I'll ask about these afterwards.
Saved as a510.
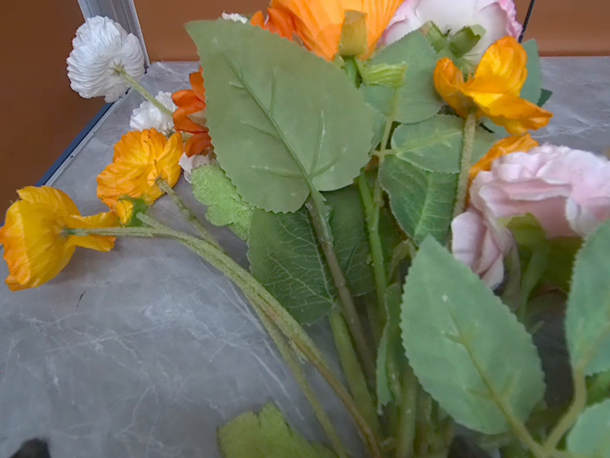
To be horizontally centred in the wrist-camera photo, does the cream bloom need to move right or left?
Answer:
right
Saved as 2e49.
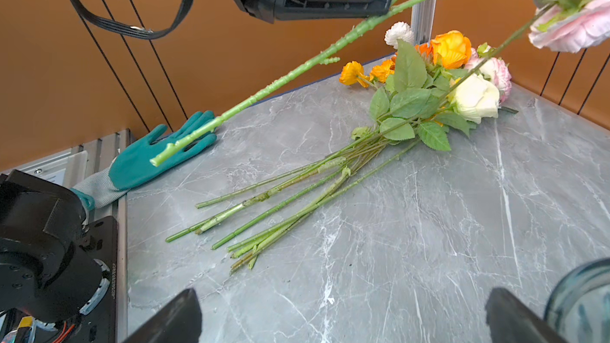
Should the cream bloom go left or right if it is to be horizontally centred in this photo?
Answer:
left
